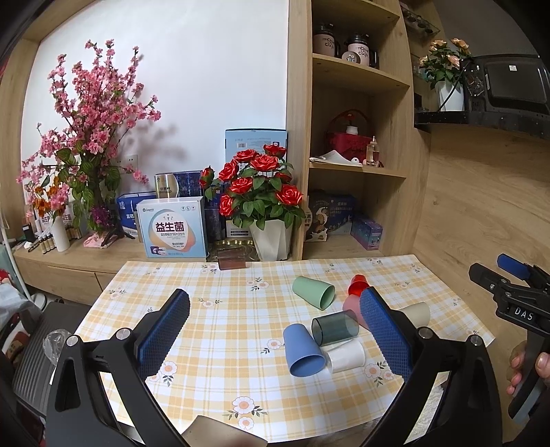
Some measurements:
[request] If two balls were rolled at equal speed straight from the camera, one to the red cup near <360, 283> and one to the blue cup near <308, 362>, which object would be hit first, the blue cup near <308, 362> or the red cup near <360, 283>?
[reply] the blue cup
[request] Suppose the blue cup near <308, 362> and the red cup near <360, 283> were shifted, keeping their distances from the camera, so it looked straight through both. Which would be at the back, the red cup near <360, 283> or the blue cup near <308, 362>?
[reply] the red cup
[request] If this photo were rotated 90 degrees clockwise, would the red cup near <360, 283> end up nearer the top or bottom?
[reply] bottom
